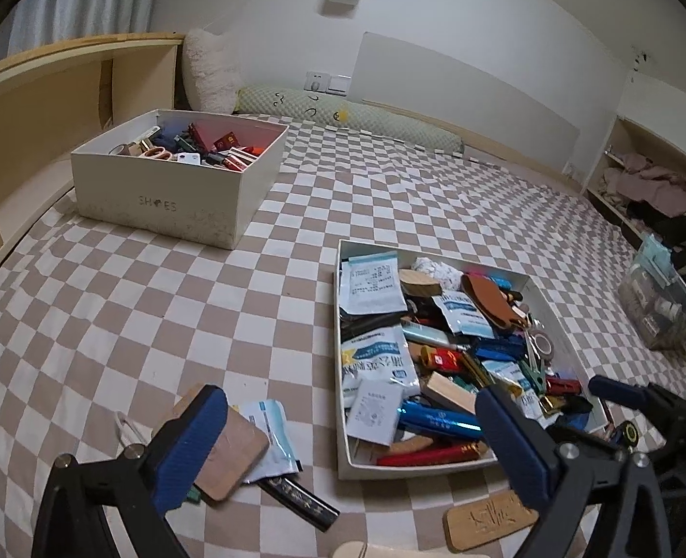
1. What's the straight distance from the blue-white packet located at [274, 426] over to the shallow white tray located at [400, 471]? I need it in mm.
around 100 mm
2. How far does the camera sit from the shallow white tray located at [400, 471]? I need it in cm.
around 16.8 cm
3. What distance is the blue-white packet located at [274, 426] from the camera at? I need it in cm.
around 20.3 cm
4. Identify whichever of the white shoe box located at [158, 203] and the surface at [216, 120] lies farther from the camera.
the surface at [216, 120]
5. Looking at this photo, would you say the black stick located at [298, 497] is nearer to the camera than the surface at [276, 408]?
yes
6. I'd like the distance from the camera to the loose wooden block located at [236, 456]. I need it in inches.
around 6.6 in
